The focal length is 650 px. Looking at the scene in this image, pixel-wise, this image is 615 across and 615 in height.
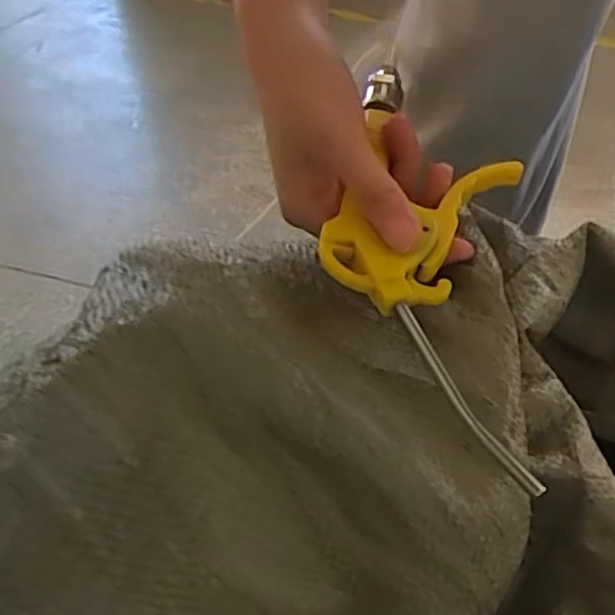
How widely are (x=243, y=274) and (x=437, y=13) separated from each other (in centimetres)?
19.8

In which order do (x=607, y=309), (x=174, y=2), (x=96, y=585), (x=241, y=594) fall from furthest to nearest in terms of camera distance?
(x=174, y=2), (x=607, y=309), (x=241, y=594), (x=96, y=585)

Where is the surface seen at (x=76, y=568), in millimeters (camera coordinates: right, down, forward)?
(-63, 71, 180)

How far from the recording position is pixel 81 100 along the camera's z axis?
4.533 ft

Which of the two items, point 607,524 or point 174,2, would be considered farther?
point 174,2

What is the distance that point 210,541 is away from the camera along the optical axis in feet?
0.75

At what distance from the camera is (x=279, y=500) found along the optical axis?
245 millimetres

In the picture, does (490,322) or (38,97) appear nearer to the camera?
(490,322)

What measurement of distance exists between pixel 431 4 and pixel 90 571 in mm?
346

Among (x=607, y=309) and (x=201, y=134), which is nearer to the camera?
(x=607, y=309)

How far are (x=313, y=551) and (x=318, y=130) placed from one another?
17.9 cm

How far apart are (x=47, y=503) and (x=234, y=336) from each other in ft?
0.28

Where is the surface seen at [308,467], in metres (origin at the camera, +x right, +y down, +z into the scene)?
(0.000, 0.060, 0.242)

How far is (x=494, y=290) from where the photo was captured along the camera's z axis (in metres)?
0.28

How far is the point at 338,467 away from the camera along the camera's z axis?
0.24 metres

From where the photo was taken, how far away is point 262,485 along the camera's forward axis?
0.24 meters

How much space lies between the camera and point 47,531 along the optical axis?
0.17 metres

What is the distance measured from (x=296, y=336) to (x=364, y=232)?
5.3 centimetres

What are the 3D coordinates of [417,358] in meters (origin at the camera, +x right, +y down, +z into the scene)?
(0.047, 0.022, 0.276)

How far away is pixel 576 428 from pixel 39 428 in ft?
0.67

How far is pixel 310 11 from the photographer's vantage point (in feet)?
0.98

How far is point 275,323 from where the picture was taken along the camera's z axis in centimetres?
28.4

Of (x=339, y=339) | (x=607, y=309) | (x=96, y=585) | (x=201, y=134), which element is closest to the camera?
(x=96, y=585)
